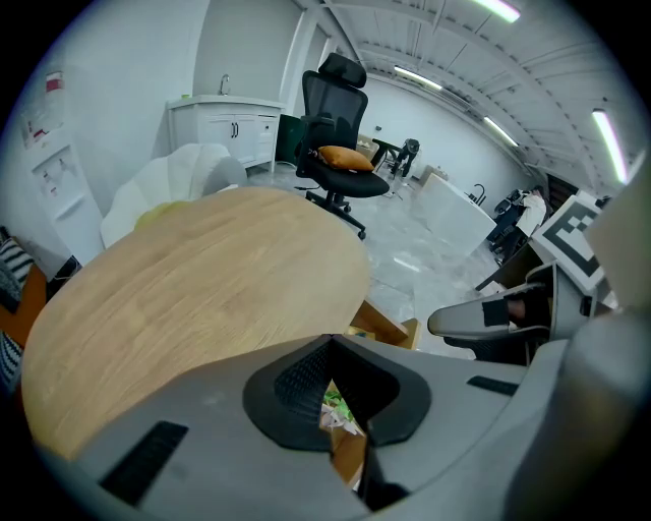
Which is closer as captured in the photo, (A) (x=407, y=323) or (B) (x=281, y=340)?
(B) (x=281, y=340)

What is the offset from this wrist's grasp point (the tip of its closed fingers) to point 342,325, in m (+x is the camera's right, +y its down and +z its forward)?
(0.013, 0.050, 0.123)

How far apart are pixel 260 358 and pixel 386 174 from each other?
4.082 meters

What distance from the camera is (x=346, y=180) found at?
2.412 ft

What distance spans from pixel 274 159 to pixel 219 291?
193.1 cm

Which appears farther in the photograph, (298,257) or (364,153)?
(364,153)

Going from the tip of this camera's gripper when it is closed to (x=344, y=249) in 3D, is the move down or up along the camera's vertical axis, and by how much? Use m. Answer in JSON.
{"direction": "up", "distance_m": 0.077}

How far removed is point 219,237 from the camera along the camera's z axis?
278 mm

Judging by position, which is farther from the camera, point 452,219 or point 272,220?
point 452,219

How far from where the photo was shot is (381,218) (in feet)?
5.097

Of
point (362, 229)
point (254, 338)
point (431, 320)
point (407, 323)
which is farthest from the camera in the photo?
point (362, 229)

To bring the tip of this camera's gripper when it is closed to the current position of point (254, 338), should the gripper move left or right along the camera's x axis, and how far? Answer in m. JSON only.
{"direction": "left", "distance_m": 0.110}

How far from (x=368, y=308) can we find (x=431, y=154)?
211.42 inches

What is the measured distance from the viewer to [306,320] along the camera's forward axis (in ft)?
0.736

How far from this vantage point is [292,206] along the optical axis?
421 mm

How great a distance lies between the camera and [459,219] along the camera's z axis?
4.858 feet

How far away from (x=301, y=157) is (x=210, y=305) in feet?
2.712

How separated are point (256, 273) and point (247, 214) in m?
0.185

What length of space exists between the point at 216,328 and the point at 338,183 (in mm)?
731

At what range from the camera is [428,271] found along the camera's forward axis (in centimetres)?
116.7

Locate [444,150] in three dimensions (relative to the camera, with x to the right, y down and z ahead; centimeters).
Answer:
(330.4, -317.7, 324.6)

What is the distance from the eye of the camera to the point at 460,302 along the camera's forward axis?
3.347 feet

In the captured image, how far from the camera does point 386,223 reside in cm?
150.4

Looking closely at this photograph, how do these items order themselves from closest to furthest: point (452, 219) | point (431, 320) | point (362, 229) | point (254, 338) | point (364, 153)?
point (431, 320)
point (254, 338)
point (362, 229)
point (452, 219)
point (364, 153)

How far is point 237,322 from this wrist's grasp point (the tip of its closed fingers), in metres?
0.164

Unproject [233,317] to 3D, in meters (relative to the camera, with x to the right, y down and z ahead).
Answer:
(-0.138, 0.083, 0.193)

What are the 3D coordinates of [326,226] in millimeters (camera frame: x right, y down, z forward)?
(-8, -89, 397)
